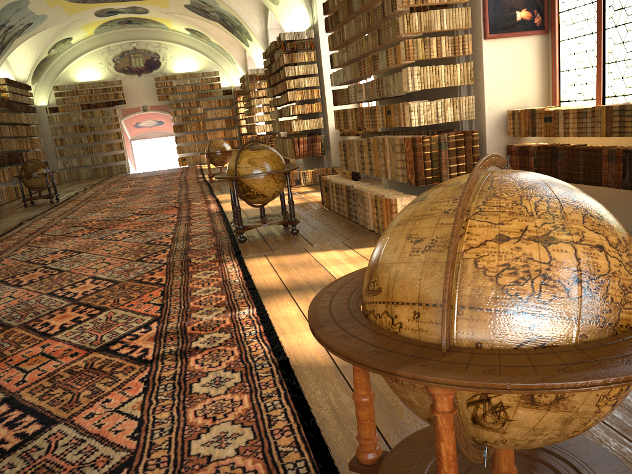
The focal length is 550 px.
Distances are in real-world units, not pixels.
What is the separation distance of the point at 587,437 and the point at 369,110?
619 cm

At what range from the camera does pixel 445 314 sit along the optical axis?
142 cm

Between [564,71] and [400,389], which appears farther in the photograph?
[564,71]

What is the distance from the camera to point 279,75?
14.9 metres

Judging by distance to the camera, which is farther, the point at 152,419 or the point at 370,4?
the point at 370,4

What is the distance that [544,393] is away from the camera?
4.04ft

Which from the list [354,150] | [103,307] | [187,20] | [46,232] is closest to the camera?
[103,307]

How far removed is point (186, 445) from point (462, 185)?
2.07 metres

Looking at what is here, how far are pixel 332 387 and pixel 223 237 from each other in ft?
17.7

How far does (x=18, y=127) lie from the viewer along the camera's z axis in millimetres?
23433

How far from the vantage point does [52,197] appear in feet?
57.1

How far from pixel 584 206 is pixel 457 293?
46 cm

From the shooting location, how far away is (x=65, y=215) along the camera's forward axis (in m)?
13.7

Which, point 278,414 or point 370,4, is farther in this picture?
point 370,4

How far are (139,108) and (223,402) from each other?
29177 mm

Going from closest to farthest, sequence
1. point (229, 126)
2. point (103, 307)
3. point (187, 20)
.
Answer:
1. point (103, 307)
2. point (187, 20)
3. point (229, 126)

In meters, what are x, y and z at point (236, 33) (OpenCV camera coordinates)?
(-3.38, -9.15, 23.31)

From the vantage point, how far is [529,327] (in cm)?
140

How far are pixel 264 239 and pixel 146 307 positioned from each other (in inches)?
117

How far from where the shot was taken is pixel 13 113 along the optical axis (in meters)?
24.3

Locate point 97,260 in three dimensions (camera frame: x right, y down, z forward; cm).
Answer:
(-311, 18, 780)

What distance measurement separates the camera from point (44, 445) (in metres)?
3.04

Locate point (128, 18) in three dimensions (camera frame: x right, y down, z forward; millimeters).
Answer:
(-9216, -11235, 26834)
